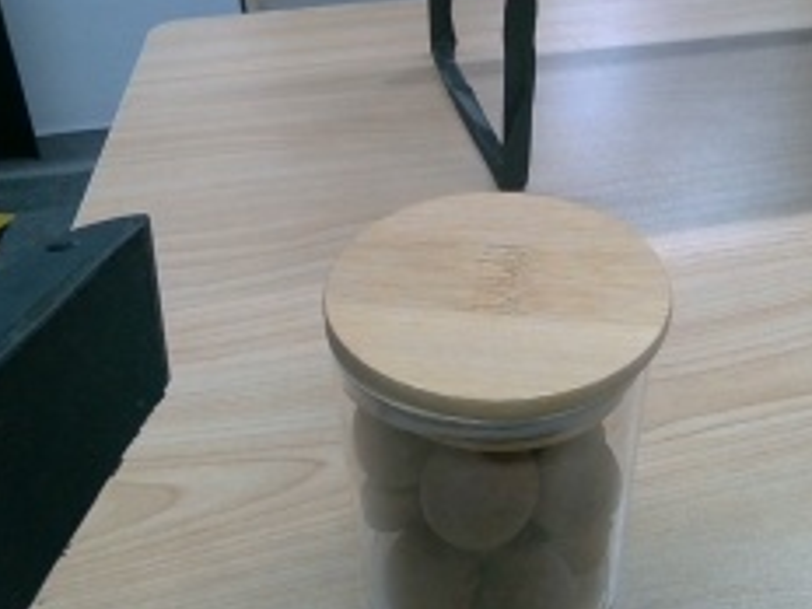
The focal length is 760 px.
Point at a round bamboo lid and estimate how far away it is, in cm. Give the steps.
Location: (498, 292)
Edges: (327, 306), (670, 306)
Size in pixels = 670 - 327 = 343 px
Physical size: about 6.7 cm
Distance from the camera = focal length * physical size / size in pixels = 760 * 6.7 / 343 = 14.8 cm
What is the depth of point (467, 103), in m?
0.45
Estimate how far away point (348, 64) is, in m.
0.54
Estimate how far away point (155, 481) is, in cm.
22.9
